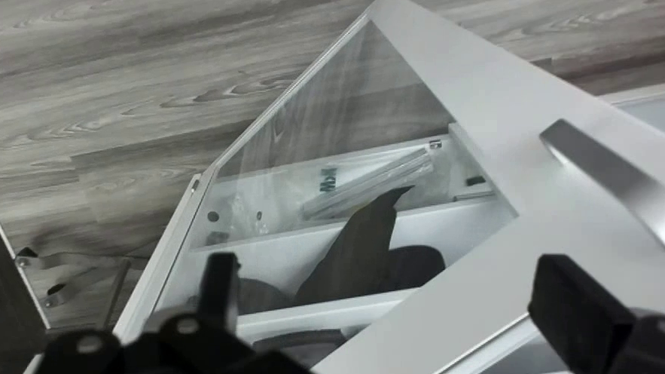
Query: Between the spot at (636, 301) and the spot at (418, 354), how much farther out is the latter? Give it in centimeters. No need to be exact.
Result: 6
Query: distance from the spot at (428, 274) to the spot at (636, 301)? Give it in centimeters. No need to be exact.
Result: 79
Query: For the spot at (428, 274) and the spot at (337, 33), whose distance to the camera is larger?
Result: spot at (337, 33)
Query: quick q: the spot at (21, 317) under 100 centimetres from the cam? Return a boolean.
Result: false
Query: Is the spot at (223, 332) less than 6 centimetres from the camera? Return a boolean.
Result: false
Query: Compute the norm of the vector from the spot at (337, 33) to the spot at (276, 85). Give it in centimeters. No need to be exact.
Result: 19
